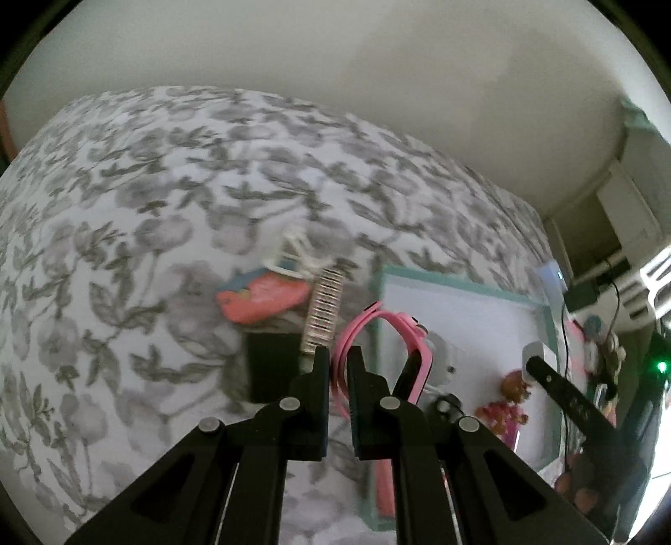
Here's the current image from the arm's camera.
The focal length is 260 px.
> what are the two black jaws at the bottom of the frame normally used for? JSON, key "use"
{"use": "gripping and picking up objects"}
> The orange-red case at <262, 300> to the pink watch at <402, 329>, how far?
around 11.1 cm
> Roughly how much farther back than the orange-red case at <262, 300> is the spot at <297, 247>?
around 3.4 cm
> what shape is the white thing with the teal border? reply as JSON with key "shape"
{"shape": "rectangular"}
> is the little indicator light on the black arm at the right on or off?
on, glowing green
